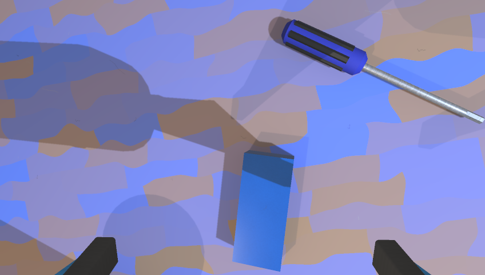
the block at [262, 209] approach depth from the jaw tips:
5.7 centimetres
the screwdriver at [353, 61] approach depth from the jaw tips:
6.8 centimetres
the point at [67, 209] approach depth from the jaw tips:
10.2 centimetres
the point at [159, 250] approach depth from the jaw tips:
8.1 centimetres
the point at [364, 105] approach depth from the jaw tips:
7.7 centimetres
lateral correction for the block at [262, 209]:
right
